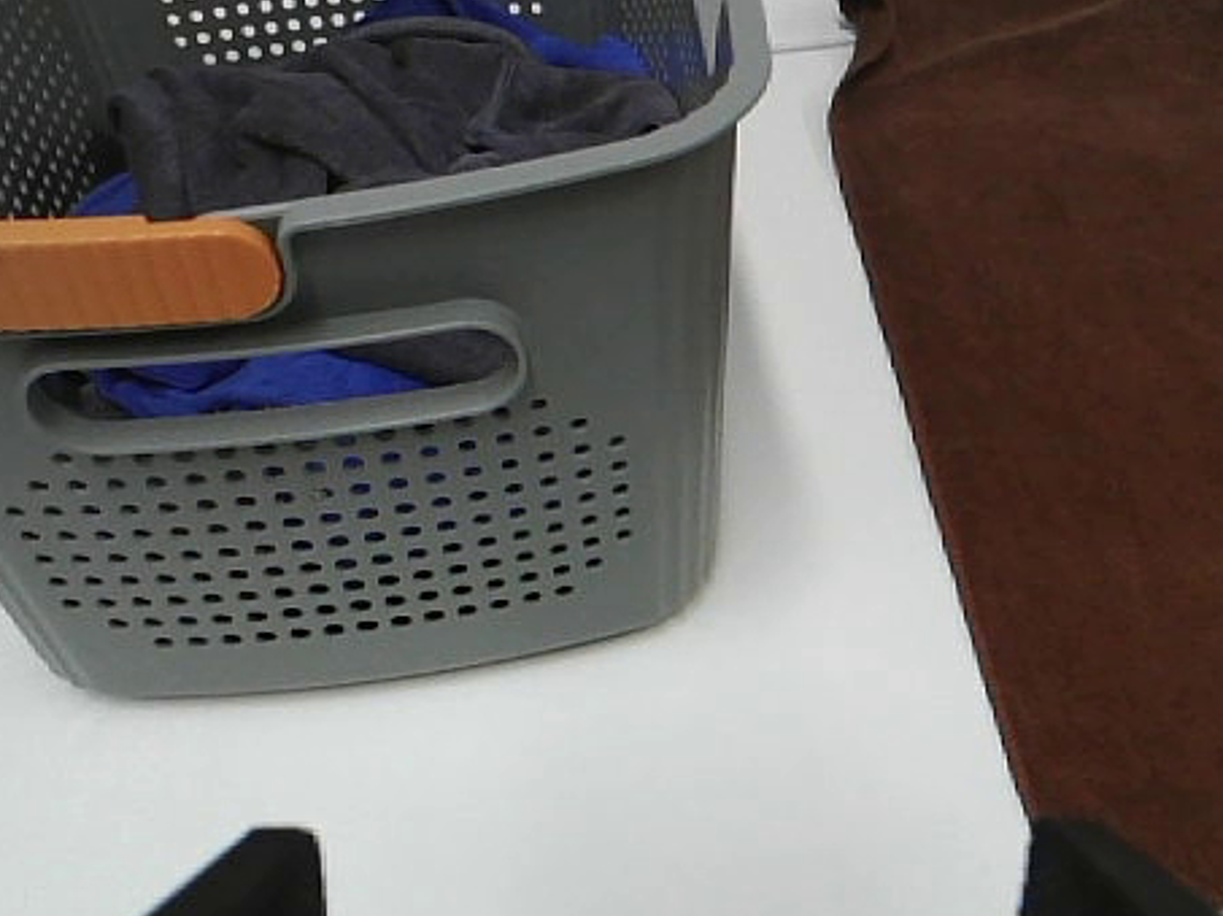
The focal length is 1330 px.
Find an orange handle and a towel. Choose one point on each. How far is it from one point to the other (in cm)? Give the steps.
Orange handle: at (36, 268), depth ≈ 28.5 cm
Towel: at (1210, 412), depth ≈ 51.3 cm
Gap across the image ≈ 34.2 cm
Depth gap = 51.3 - 28.5 = 22.8 cm
Straight-line distance = sqrt(gap across the image^2 + depth gap^2) = sqrt(34.2^2 + 22.8^2) = 41.1 cm
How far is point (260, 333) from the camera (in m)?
0.308
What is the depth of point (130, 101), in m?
0.476
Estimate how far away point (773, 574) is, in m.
0.468
